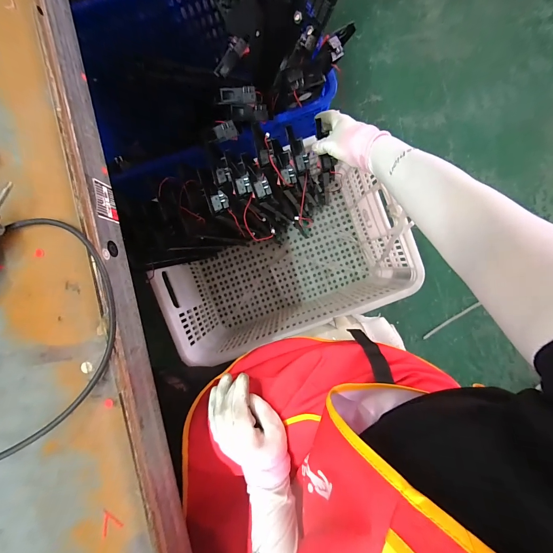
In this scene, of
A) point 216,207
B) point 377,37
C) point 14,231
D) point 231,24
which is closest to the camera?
point 14,231

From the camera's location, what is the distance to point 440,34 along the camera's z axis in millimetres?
1035

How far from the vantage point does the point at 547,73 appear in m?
1.022

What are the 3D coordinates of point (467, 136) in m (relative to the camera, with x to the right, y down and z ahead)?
(0.654, -0.479, 0.991)

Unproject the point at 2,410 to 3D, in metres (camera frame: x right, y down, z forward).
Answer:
(-0.275, 0.135, 0.291)

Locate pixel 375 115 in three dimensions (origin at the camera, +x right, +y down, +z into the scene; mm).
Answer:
(353, -575, 1037)

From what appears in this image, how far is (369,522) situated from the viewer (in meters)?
0.180

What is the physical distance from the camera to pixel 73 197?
0.284 metres

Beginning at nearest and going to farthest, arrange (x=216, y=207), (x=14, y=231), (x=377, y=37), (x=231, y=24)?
1. (x=14, y=231)
2. (x=216, y=207)
3. (x=231, y=24)
4. (x=377, y=37)

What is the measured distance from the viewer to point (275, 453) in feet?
1.218

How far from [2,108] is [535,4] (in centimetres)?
158.9

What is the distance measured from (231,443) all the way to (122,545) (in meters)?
0.139

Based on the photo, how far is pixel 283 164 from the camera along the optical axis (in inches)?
21.87

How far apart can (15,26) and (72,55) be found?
0.171 ft

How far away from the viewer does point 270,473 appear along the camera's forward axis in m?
0.370

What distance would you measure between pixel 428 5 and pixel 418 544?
1.488 metres

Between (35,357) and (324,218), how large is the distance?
0.900 m

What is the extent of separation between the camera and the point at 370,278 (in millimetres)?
1024

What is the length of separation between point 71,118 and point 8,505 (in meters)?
0.404

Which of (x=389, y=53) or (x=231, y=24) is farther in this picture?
(x=389, y=53)

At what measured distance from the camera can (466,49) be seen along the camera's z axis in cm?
103.5

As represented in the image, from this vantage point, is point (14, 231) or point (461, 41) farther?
point (461, 41)

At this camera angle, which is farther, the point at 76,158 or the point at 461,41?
the point at 461,41
